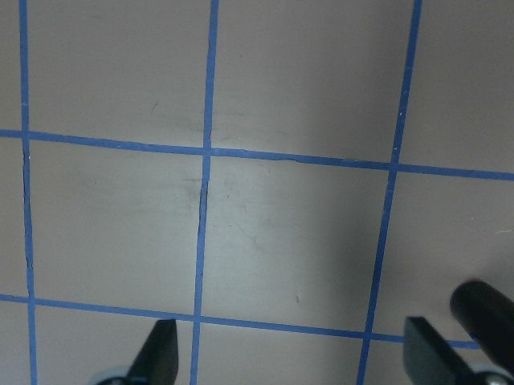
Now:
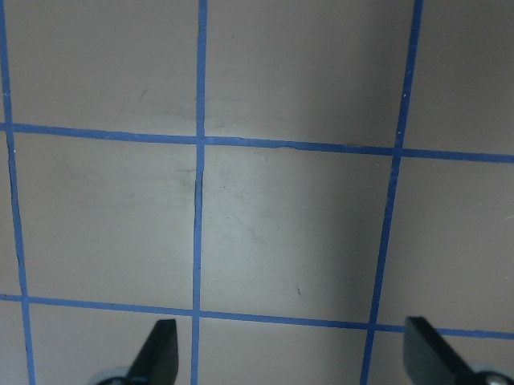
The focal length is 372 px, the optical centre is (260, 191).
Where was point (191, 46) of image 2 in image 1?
[201, 64]
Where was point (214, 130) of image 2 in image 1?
[220, 142]
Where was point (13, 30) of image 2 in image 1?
[34, 44]
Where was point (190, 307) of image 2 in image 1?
[191, 312]
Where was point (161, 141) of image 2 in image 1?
[169, 151]
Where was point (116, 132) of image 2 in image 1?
[126, 142]
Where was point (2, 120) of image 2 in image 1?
[19, 128]
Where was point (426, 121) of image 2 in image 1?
[420, 138]
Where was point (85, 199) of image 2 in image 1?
[94, 205]
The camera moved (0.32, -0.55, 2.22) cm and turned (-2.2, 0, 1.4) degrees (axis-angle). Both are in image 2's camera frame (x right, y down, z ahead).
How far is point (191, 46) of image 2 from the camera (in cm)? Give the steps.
Match in image 1: (201, 64)
Lens distortion: small
Without the rotation = (201, 64) rotated by (2.2, 0, -1.4) degrees = (197, 49)
Parallax in x = 197 - 191 = 6 px, too small to triangulate
Depth by eye ≈ 43.2 cm
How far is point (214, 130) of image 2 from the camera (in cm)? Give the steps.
Match in image 1: (220, 142)
Lens distortion: small
Without the rotation = (220, 142) rotated by (2.2, 0, -1.4) degrees = (218, 128)
Parallax in x = 218 - 214 = 4 px, too small to triangulate
Depth by eye ≈ 45.3 cm
